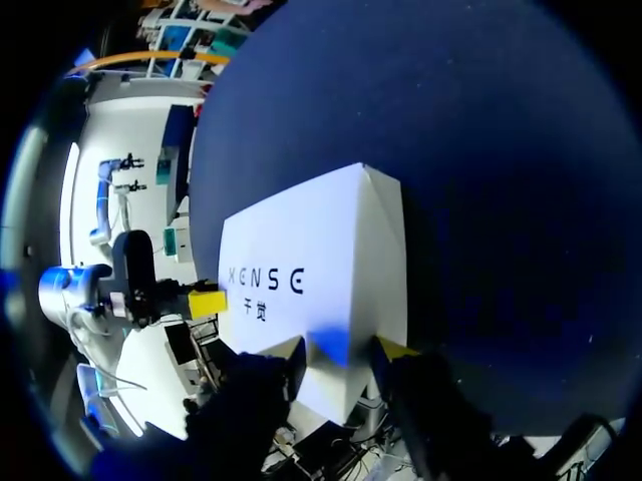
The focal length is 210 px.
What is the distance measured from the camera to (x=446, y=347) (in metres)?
0.119

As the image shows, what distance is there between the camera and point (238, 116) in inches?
11.06

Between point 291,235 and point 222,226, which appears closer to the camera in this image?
point 291,235

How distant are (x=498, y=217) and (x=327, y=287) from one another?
10.3cm

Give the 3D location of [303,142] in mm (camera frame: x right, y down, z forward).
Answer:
(-31, -111, 181)

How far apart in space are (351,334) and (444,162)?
0.365 ft

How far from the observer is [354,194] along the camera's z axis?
0.103 meters

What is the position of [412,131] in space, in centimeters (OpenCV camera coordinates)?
(5.1, -8.3, 11.4)

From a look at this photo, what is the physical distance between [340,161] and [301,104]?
0.095 m

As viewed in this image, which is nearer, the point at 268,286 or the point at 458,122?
the point at 458,122

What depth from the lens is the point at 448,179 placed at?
0.106 meters

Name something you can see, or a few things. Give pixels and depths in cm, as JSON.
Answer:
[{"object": "box", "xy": [311, 242], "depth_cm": 11.8}]

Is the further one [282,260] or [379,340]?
[282,260]

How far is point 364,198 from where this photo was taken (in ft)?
0.337

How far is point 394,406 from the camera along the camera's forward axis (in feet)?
0.209

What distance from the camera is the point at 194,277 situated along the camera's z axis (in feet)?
8.107

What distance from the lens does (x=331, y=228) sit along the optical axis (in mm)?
109

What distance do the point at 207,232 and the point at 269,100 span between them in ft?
1.123
